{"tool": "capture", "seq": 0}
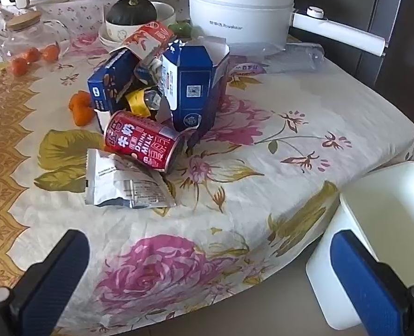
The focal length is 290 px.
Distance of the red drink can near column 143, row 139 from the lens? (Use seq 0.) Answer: Its depth is about 308 mm.
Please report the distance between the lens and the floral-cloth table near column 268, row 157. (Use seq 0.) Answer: Maybe 360 mm.
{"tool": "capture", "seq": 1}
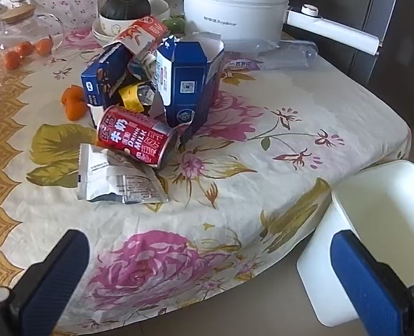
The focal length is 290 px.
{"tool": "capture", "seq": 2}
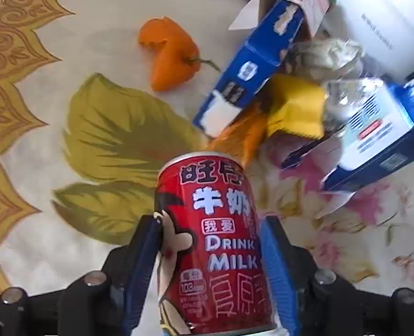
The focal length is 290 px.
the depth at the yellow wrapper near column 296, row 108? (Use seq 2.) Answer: Around 192 mm.
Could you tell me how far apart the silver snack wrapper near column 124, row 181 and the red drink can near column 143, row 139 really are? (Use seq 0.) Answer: About 51 mm apart.
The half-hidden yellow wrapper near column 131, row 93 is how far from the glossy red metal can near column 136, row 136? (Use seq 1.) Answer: 74 mm
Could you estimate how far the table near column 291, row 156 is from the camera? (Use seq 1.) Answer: The camera is 362 mm from the table near column 291, row 156.
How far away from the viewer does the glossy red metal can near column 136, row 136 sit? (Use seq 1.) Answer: The glossy red metal can near column 136, row 136 sits about 305 mm away.
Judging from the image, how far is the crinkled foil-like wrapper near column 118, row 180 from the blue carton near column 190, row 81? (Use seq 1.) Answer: About 131 mm.
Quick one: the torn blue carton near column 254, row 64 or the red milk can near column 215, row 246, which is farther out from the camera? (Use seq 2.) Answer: I'd go with the torn blue carton.
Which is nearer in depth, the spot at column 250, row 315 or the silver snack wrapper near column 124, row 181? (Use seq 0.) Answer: Looks like the silver snack wrapper near column 124, row 181.
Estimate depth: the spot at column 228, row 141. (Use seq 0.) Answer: Somewhere near 380 mm.
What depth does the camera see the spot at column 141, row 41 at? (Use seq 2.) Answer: The spot at column 141, row 41 sits about 225 mm away.
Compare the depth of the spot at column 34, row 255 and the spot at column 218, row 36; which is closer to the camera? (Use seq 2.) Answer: The spot at column 34, row 255 is closer to the camera.
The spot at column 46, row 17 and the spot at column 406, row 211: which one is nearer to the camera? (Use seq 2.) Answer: The spot at column 46, row 17, it seems.
